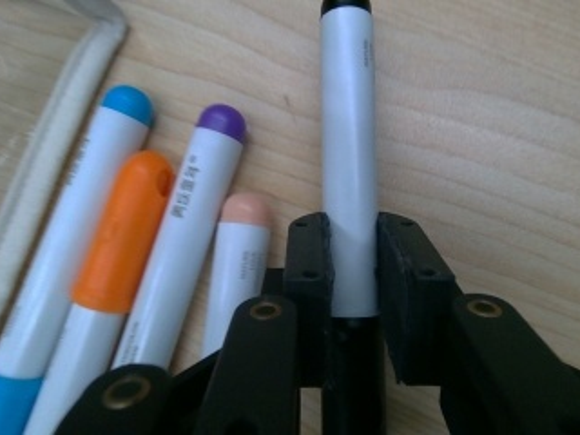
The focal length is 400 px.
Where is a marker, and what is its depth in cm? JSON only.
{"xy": [205, 173], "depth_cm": 11.1}
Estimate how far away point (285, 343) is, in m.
0.061
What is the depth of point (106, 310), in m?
0.109
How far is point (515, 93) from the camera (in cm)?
12.2
